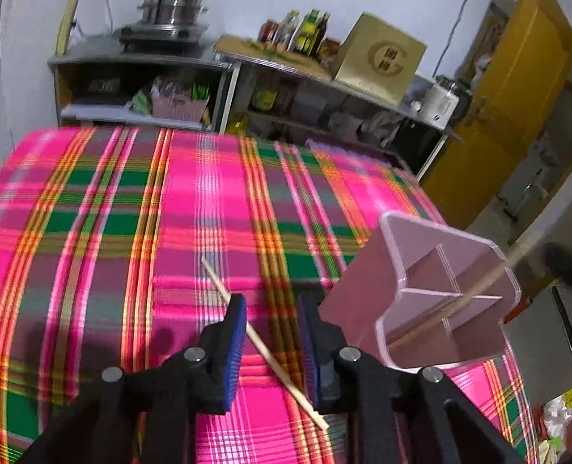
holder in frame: true
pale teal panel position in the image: no pale teal panel in view
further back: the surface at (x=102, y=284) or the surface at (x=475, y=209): the surface at (x=475, y=209)
